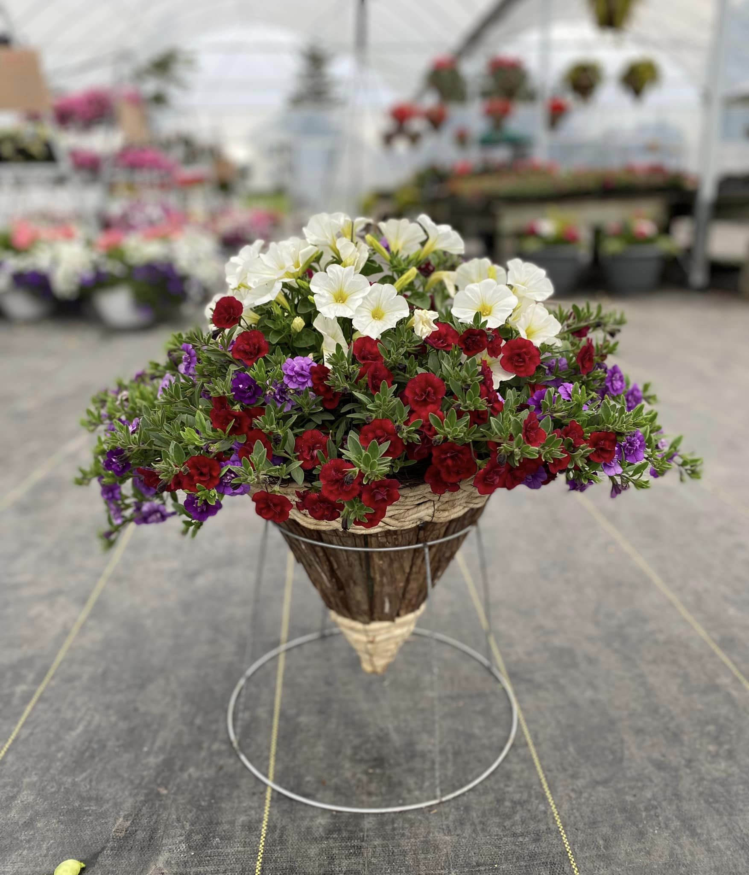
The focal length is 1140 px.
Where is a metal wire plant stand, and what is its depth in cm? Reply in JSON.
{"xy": [421, 633], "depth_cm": 168.9}
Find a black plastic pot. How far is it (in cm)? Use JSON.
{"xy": [633, 269], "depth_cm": 453.4}
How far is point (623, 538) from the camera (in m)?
1.977
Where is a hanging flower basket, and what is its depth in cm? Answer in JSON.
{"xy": [372, 409], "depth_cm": 120.4}
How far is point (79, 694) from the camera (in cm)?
156.8
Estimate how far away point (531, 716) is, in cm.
151.1
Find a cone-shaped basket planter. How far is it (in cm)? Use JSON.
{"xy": [386, 573], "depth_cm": 135.6}
